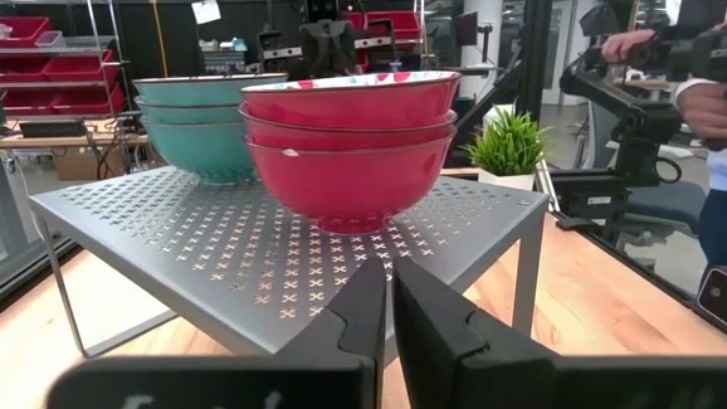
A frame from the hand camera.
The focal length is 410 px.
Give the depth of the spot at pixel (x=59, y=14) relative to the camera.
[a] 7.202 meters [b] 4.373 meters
b
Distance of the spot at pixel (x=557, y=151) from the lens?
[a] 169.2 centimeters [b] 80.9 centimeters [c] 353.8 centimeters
c
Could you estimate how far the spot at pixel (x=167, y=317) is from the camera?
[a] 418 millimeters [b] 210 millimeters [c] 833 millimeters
a
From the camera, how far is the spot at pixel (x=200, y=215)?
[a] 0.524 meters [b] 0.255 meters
b
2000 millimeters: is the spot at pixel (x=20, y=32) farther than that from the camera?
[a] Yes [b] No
a
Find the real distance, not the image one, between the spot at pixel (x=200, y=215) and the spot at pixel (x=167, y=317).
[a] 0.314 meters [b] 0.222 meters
b
